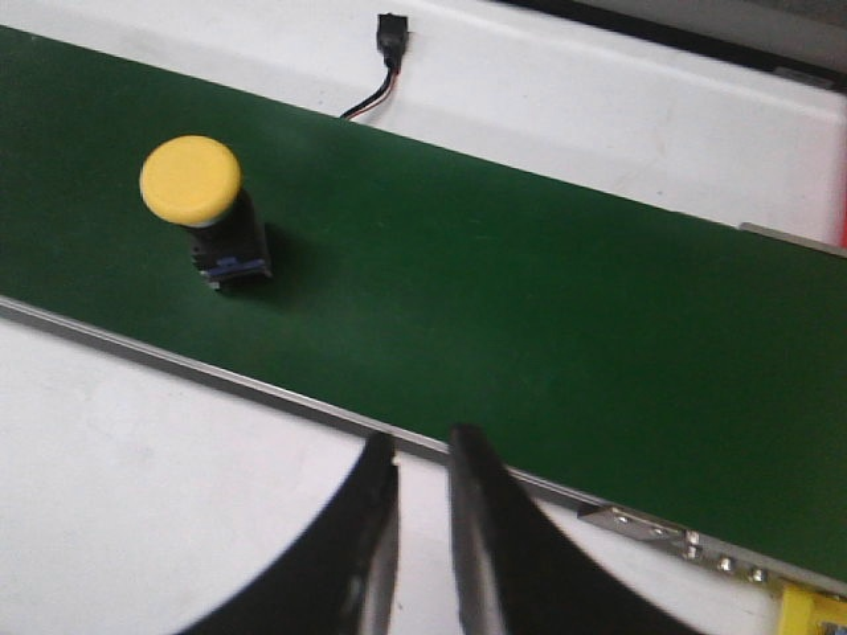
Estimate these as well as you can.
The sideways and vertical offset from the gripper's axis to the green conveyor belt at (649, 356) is 10.2 centimetres to the right and 5.9 centimetres down.
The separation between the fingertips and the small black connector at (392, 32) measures 38.4 centimetres.
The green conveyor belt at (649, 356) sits 30.3 centimetres from the camera.
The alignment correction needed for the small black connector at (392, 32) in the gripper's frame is 2.4 centimetres to the left and 8.6 centimetres up.
